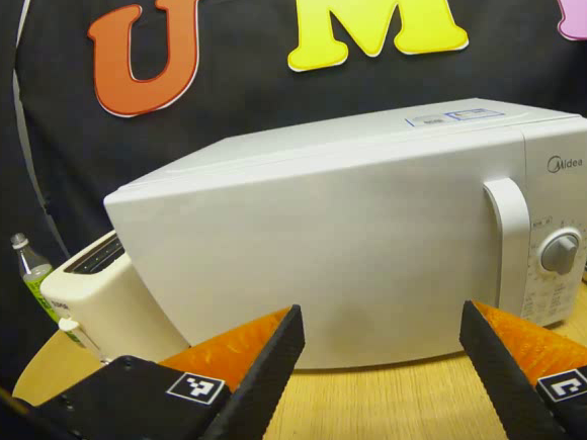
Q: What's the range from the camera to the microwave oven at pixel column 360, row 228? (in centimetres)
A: 20.5
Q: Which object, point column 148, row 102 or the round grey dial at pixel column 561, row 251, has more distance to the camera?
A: point column 148, row 102
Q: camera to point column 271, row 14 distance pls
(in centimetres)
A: 48.2
